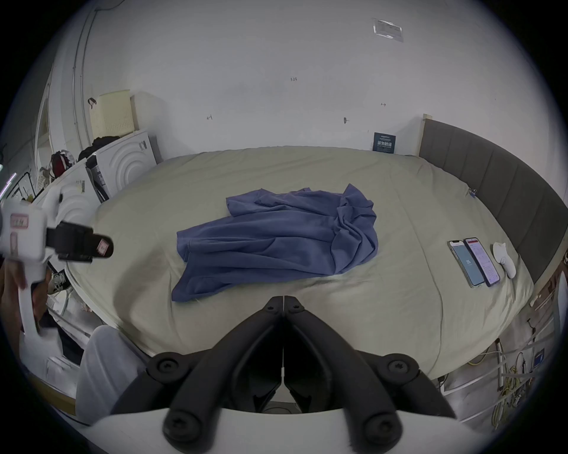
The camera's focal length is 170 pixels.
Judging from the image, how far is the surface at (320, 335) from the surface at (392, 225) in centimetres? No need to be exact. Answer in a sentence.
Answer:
Taking depth into account, the surface at (320, 335) and the surface at (392, 225) are 39 cm apart.
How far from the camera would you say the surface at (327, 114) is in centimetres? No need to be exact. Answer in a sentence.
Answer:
In camera coordinates, the surface at (327, 114) has a depth of 94 cm.
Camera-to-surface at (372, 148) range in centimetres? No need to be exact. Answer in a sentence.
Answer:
The camera is separated from the surface at (372, 148) by 102 cm.
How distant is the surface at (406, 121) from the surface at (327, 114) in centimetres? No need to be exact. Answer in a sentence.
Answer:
Between the surface at (327, 114) and the surface at (406, 121), the distance is 60 cm.
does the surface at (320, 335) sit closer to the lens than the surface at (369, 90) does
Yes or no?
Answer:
yes
